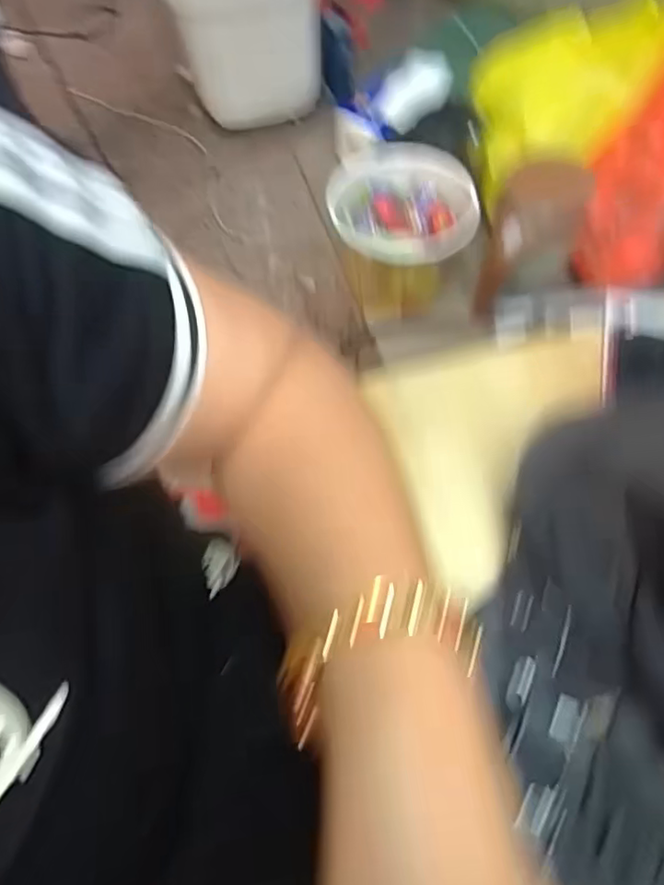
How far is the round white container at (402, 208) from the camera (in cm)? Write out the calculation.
Endpoints: (325, 205), (479, 205)
Physical size ≈ 16.2 cm
Apparent size = 479 − 325 = 154 px
Focal length ≈ 600 px
Distance from the camera = focal length × physical size ÷ apparent size = 600 × 16.2 ÷ 154 = 63.1 cm
